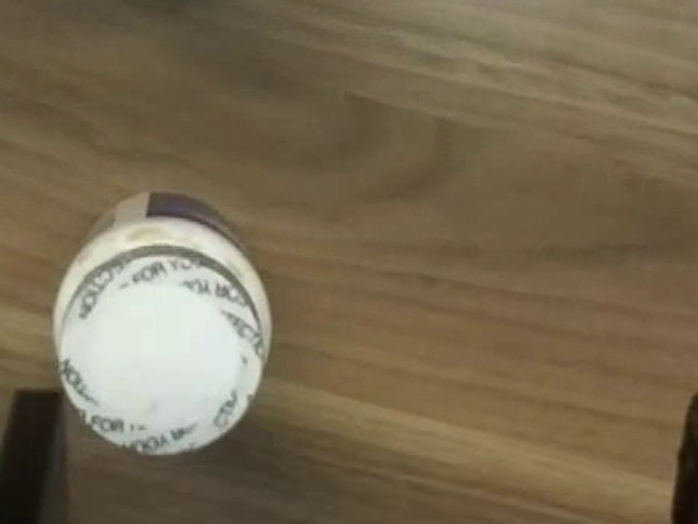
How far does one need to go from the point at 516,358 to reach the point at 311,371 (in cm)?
5.5

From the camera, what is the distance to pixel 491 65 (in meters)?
0.305

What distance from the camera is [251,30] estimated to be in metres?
0.294

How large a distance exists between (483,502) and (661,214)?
90 mm

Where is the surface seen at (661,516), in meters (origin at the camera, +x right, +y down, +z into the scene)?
(0.084, 0.070, 0.333)

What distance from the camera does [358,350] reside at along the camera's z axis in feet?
1.025

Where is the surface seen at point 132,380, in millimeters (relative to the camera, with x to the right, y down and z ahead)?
(-41, 23, 216)

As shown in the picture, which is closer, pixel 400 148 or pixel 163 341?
pixel 163 341

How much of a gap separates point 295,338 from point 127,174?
6.2 centimetres

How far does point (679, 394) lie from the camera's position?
1.076 ft

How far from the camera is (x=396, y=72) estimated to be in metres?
0.301

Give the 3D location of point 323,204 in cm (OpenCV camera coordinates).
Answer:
(-0.7, -1.5, 30.4)

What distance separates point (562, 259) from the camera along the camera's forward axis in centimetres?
31.6

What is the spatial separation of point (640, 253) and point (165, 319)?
5.97 inches

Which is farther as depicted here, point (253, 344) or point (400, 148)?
point (400, 148)

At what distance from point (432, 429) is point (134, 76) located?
0.407 ft

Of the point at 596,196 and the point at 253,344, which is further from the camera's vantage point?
the point at 596,196

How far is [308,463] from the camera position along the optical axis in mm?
316

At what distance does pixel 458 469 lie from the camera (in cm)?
32.3

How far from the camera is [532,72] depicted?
1.006ft

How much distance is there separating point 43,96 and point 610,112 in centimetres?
14.6
